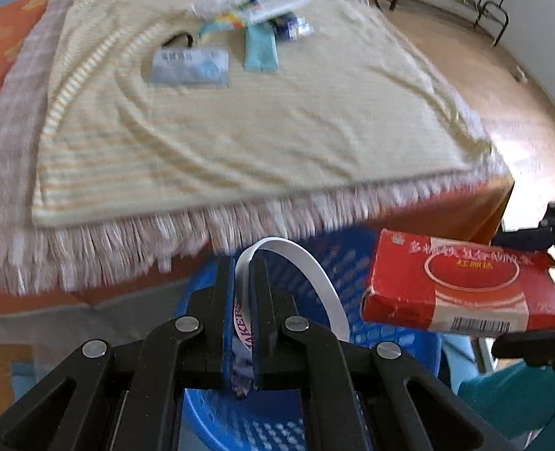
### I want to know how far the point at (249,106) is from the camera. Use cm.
I'd say 25.0 cm.

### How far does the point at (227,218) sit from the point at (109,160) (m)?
The distance is about 0.103 m.

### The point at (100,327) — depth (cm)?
39.2 cm from the camera.

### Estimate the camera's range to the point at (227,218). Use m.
It's roughly 0.201 m from the lens.

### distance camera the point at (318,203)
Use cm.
Close to 22.7 cm.

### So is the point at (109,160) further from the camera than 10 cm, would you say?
Yes.

